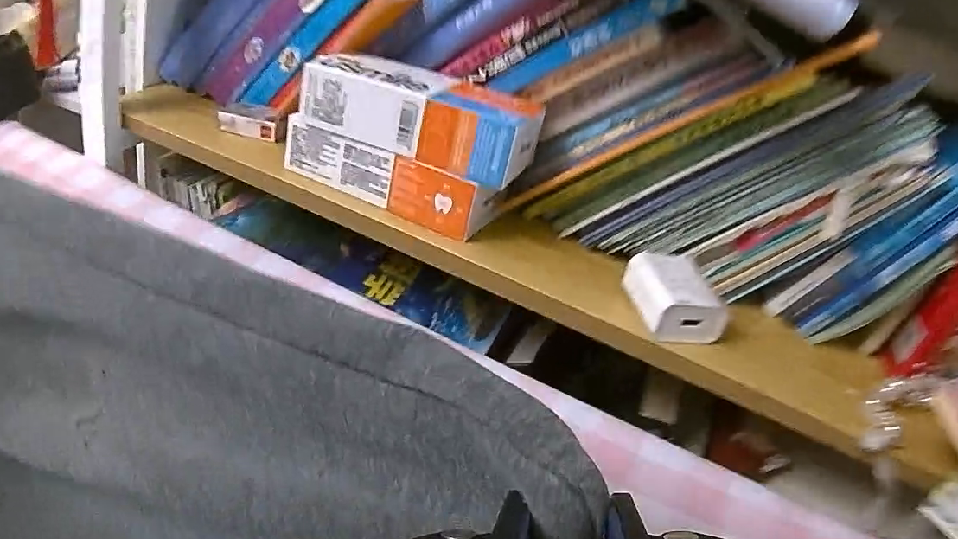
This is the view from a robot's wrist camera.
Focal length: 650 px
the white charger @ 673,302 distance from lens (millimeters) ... 330
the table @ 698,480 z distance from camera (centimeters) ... 32.7
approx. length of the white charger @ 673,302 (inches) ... 2.5
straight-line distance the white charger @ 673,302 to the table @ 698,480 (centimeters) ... 9.3
